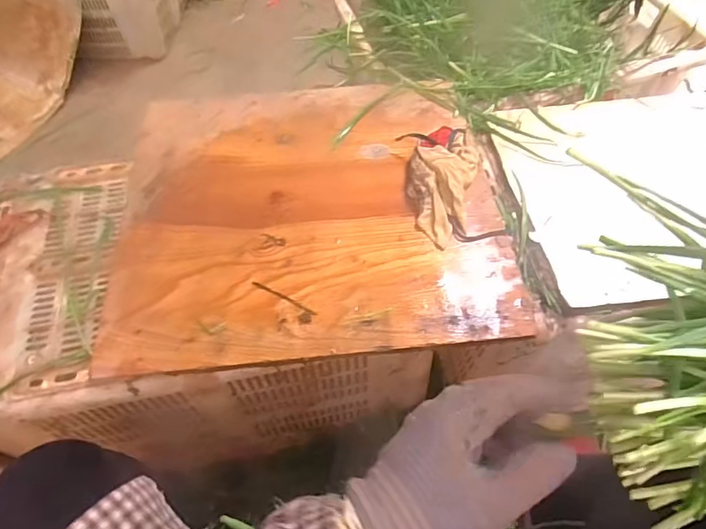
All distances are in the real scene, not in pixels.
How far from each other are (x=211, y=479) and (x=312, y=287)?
0.409 meters

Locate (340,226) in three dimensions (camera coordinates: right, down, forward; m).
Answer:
(-0.017, -0.051, 0.619)

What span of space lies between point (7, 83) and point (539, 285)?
1592 millimetres

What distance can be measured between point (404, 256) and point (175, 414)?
36.8 cm

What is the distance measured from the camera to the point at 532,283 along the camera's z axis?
591mm

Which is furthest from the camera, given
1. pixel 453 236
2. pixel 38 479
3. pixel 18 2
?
pixel 18 2

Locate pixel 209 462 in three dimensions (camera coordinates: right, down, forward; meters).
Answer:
(-0.231, 0.318, 0.738)

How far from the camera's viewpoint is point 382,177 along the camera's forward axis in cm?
66.5

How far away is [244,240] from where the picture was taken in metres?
0.608

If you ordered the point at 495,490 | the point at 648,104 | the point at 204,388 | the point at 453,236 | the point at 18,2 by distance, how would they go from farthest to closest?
the point at 18,2 → the point at 648,104 → the point at 453,236 → the point at 204,388 → the point at 495,490

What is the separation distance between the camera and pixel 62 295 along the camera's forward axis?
59.3 cm

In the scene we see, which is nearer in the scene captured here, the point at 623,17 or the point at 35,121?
the point at 623,17

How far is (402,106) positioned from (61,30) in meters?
1.133

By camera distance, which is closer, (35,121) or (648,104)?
(648,104)

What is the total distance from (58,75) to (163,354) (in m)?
1.229

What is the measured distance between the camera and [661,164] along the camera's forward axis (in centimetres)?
73.0

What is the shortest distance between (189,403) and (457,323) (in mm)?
345

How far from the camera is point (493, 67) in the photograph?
90.3cm

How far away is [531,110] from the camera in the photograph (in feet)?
2.508

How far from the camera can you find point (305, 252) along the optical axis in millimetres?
597

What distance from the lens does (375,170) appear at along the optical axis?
2.209 feet

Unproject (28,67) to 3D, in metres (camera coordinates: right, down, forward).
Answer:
(-0.969, -0.588, 1.369)

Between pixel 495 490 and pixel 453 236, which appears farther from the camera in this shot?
pixel 453 236
